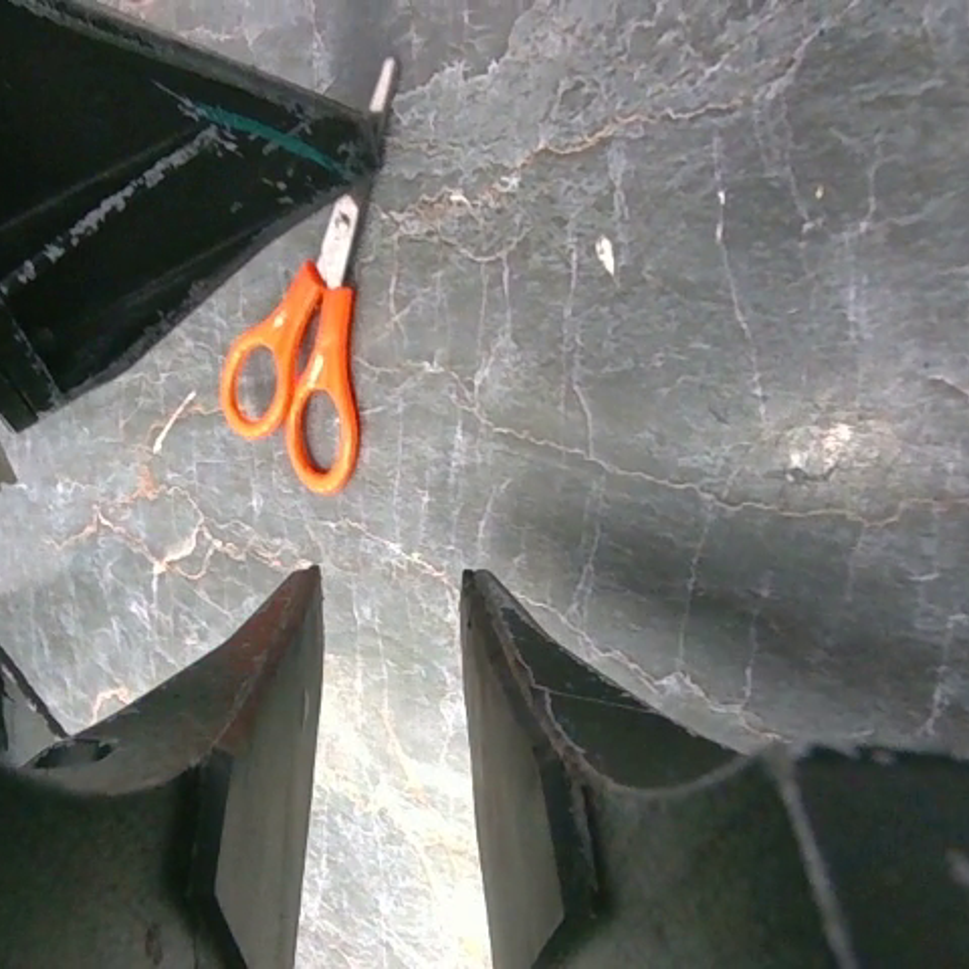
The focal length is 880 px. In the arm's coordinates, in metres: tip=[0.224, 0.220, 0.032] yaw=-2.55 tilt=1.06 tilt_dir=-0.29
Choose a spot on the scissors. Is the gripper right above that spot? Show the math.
Scissors: pixel (317, 291)
Spot straight below the gripper: (490, 562)
Offset right in the image ≈ -0.049 m
Offset up in the image ≈ 0.052 m
Image right, in the arm's axes = (cos(yaw), sin(yaw)) = (cos(-2.55), sin(-2.55)) = (-0.830, -0.558)
Image up, in the arm's axes = (-sin(yaw), cos(yaw)) = (0.558, -0.830)
Move = offset right × image right + offset up × image up = -0.049 × (-0.830, -0.558) + 0.052 × (0.558, -0.830) = (0.070, -0.016) m
New position = tip + move = (0.224, 0.220) + (0.070, -0.016) = (0.294, 0.204) m
Length of the move = √(0.070² + (-0.016)²) = 0.072 m
Lined up (within 0.02 m)? 0.072 ≥ 0.02, so no
